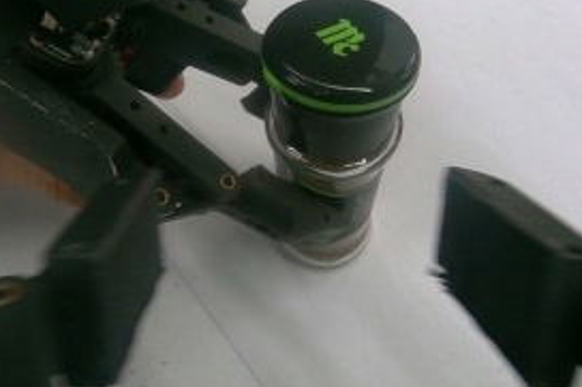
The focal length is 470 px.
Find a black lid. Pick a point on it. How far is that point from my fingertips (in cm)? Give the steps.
Where the fingertips would meet: at (294, 199), depth ≈ 11.2 cm
Black lid: at (339, 43), depth ≈ 11.8 cm
Ahead = object depth - fingertip depth = 11.8 - 11.2 = 0.6 cm
Right of the fingertips ≈ 1.2 cm
Down from the fingertips ≈ -3.9 cm
Distance = √(ahead² + right² + down²) = √(0.6² + 1.2² + (-3.9)²) = 4.1 cm
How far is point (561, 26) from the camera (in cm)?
26.6
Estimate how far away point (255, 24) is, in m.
0.285
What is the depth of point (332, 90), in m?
0.110
